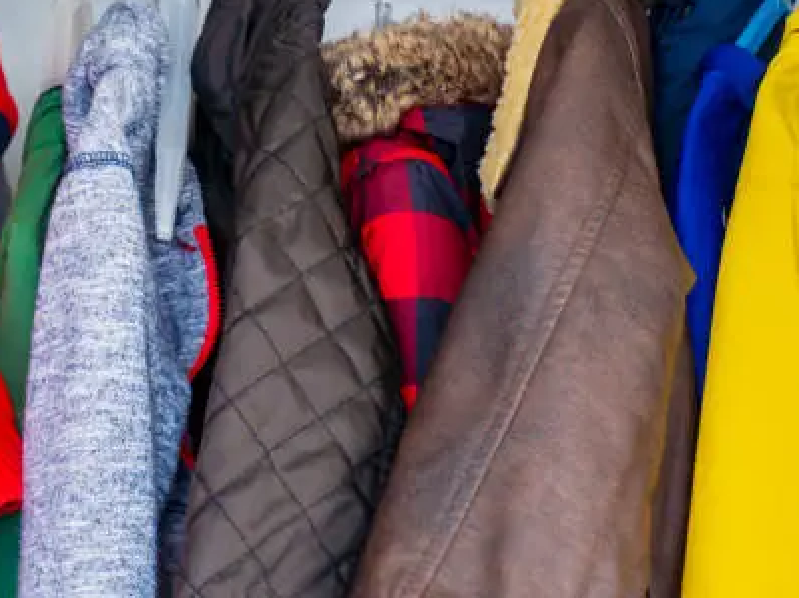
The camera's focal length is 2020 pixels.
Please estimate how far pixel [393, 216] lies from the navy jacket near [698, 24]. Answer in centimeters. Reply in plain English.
About 19.1 centimetres, straight-line.
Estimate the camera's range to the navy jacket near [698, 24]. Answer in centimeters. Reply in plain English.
Close to 104.3 centimetres.
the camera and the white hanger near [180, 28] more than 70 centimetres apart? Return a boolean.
True
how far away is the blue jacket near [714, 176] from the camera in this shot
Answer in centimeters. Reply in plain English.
Around 99.3 centimetres.
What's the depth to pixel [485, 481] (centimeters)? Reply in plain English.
Close to 87.4 centimetres.
